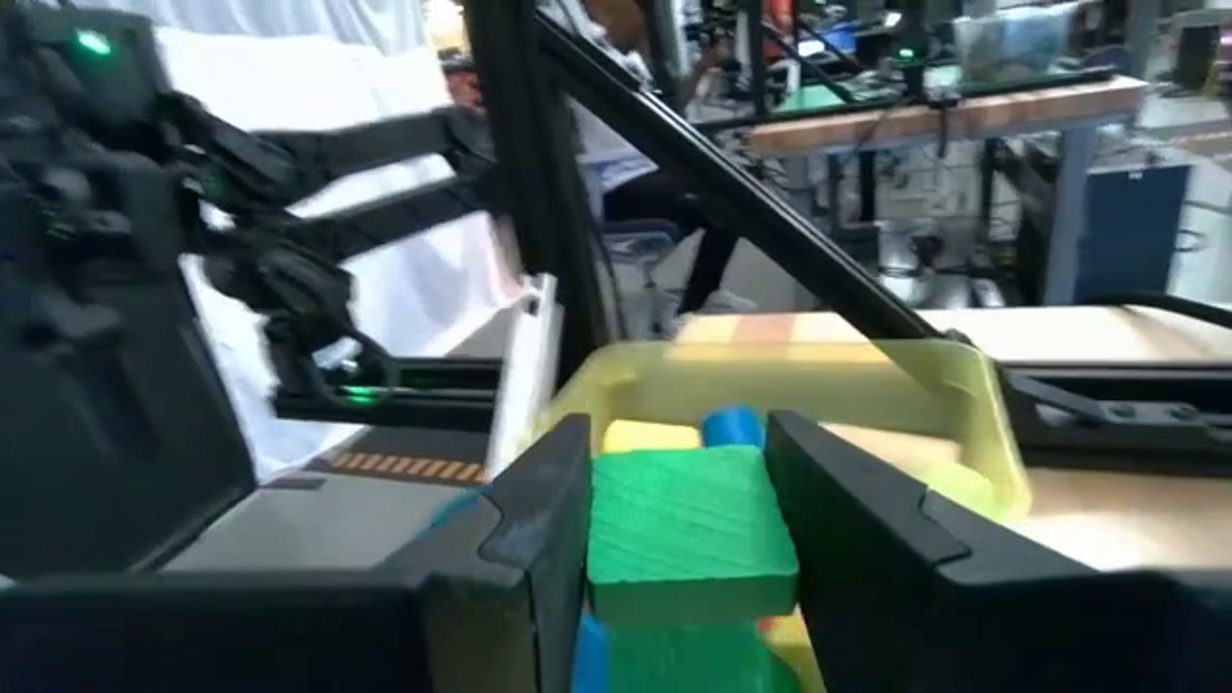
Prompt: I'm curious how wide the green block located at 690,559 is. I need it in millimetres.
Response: Maybe 29mm.

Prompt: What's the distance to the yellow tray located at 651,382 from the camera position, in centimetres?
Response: Maybe 34.7cm.

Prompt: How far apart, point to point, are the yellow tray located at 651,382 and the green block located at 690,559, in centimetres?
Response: ~26.1cm

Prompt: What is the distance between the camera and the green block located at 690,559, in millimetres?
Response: Close to 86mm.

